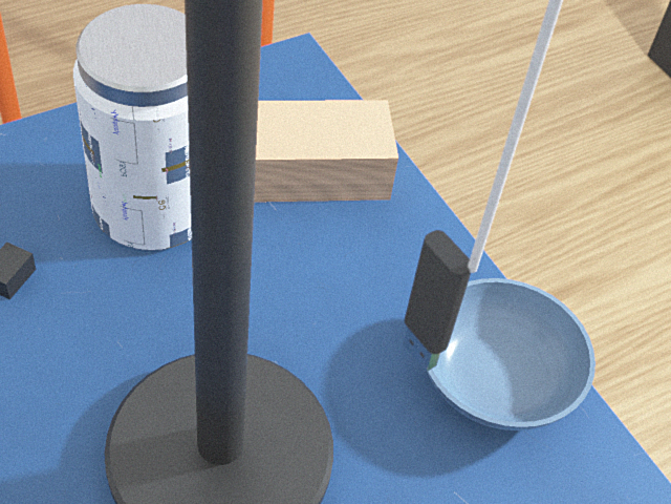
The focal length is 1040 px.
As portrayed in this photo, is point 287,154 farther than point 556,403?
Yes

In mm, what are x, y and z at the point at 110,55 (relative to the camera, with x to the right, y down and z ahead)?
(-124, -109, 578)

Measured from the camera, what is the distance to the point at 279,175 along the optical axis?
68.9 centimetres

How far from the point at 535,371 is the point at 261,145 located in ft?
0.743

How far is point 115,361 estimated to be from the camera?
24.37 inches

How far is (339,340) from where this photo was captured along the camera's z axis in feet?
2.108

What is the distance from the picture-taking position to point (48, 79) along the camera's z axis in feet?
5.964

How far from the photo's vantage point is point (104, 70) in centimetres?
57.0

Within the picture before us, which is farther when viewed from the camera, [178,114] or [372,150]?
[372,150]

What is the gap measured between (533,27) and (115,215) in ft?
5.022

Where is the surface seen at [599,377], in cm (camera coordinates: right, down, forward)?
(38.7, 18.4, 153.2)

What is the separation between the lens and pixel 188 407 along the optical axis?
23.16 inches

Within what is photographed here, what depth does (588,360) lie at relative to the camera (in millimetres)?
614

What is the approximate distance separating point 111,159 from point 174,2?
1444 millimetres

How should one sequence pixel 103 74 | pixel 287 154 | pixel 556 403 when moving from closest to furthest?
pixel 103 74 < pixel 556 403 < pixel 287 154

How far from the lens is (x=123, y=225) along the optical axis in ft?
2.136

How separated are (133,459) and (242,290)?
0.165m

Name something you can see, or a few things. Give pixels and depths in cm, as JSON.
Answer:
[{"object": "block", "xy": [324, 151], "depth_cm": 68.4}, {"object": "bowl", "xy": [515, 357], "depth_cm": 64.2}, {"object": "jar", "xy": [135, 124], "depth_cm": 57.9}]
